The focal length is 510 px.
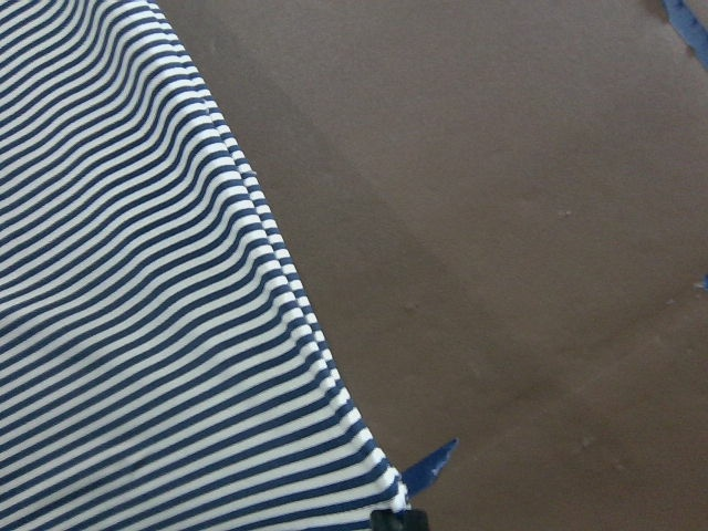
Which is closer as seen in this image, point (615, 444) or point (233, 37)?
point (615, 444)

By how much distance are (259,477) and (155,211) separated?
105 mm

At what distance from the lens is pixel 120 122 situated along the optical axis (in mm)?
206

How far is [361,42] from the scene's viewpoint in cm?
22.5

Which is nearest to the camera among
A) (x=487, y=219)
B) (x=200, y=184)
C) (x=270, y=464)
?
(x=270, y=464)

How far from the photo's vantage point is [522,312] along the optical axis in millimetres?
207

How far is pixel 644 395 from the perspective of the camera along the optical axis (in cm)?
20.0

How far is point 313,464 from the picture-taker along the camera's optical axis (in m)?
0.166

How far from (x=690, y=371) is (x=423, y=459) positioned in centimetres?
11.0

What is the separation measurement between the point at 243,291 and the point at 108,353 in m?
0.055

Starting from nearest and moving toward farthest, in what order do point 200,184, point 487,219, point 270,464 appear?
point 270,464, point 200,184, point 487,219

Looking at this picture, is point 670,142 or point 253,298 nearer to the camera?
point 253,298

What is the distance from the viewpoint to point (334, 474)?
0.164 m

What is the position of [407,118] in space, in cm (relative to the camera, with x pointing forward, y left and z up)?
(21.9, -2.2, 6.2)

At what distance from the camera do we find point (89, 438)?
18.2cm

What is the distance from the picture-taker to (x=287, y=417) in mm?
170

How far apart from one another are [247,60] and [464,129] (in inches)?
3.97

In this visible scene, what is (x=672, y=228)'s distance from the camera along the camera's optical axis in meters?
0.206

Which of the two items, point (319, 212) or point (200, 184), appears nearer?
point (200, 184)

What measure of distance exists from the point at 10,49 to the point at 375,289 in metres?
0.188

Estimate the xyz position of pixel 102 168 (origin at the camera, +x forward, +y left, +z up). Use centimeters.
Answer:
(20.4, 10.1, 3.8)

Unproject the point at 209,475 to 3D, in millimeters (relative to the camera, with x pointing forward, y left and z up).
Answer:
(172, 49, -71)

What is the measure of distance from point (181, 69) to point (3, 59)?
8.9 centimetres
